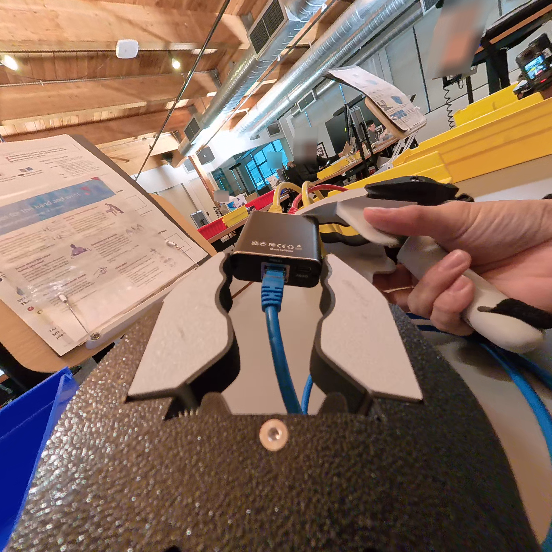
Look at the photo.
> Which is at a greater distance from the camera, the switch seen at (276, 249) or the point at (41, 69)?
The point at (41, 69).
> Camera-wise, the table seen at (507, 388) or the point at (77, 291), which is closer?
The table seen at (507, 388).
> is the camera less than 400mm away from the point at (468, 343)
True or false?
True.
> the depth at the point at (45, 127)?
3966mm.
> Would the point at (80, 213) be more than 230mm from the camera in this shot? True or false?
True.
> need distance the table seen at (507, 388) to the point at (374, 326)
146mm.
> Work out how far the point at (219, 2) is from the camera's viewpoint.
3329mm.
> Can you tell how far the point at (374, 326) is from the camera?
80mm.
